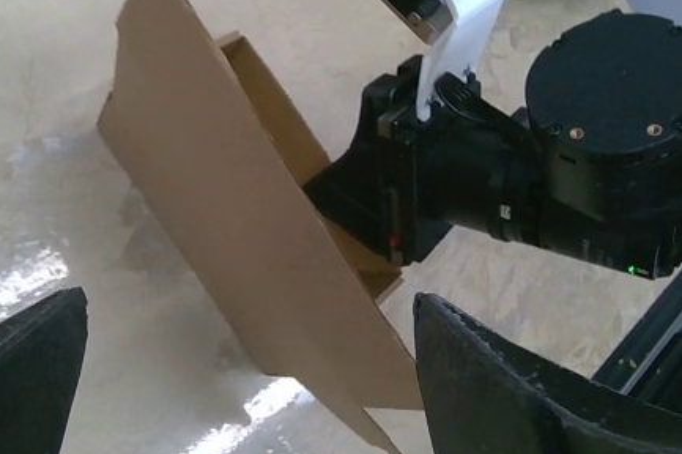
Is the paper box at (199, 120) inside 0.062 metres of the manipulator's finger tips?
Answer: nope
